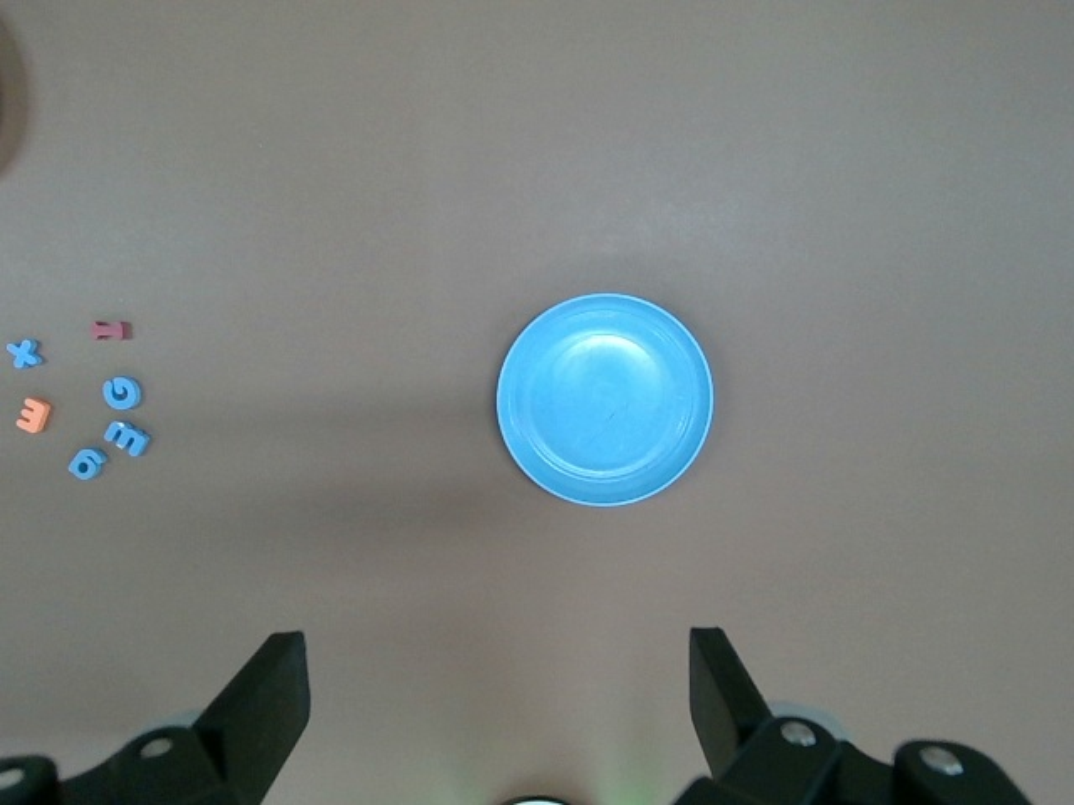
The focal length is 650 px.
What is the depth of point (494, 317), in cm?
60.8
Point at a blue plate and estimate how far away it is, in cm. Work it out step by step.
Position in the image: (604, 401)
Endpoints: (495, 399), (714, 399)
Size in pixels = 714 - 495 = 219 px
Physical size: about 20.0 cm
Depth = focal length * physical size / size in pixels = 650 * 20.0 / 219 = 59.4 cm
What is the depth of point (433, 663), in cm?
66.7
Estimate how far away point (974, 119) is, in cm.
56.9
